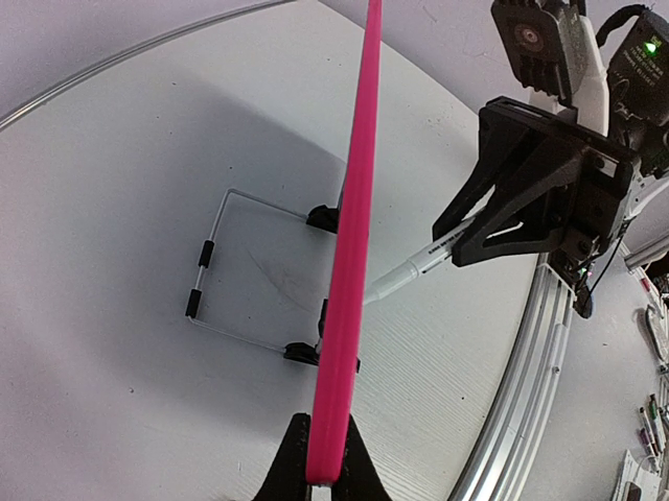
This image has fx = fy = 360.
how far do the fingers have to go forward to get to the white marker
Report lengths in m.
Roughly 0.074 m ahead of the tips.
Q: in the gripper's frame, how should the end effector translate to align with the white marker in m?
Needs 0.045 m right and 0.015 m up to point at the white marker.
